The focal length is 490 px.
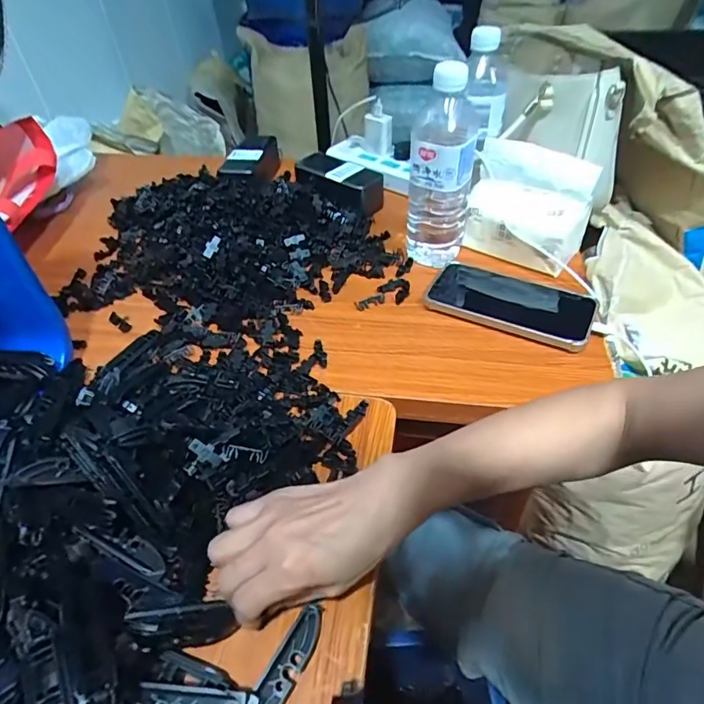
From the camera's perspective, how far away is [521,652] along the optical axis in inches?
17.63

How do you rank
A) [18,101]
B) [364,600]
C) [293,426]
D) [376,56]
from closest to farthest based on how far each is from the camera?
[364,600] < [293,426] < [18,101] < [376,56]

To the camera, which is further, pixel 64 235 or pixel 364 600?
pixel 64 235

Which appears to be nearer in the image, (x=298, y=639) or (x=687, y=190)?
(x=298, y=639)

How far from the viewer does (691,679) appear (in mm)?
346

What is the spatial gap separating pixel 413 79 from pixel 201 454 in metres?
1.66

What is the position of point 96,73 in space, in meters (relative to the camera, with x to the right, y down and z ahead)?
(-0.711, -0.775, 1.370)

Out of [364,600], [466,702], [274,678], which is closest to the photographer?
[274,678]

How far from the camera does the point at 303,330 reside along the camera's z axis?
521mm

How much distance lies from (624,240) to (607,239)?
47 mm

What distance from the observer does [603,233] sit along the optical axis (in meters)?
0.67

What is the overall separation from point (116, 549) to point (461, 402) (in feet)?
0.98

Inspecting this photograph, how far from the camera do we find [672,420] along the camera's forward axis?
1.045 feet

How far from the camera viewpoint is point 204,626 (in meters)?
0.30

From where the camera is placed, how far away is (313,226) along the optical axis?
0.62 metres

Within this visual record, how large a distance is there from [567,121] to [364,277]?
309 millimetres

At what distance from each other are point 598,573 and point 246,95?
185.0 cm

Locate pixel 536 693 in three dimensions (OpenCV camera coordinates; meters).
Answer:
(0.159, 0.293, 0.423)

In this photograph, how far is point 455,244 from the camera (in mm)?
598

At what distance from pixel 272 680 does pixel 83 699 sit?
0.10 m

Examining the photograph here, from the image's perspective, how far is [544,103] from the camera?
56.9 centimetres

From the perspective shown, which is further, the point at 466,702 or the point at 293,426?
the point at 466,702

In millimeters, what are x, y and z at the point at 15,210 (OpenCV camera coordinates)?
(-399, -167, 583)
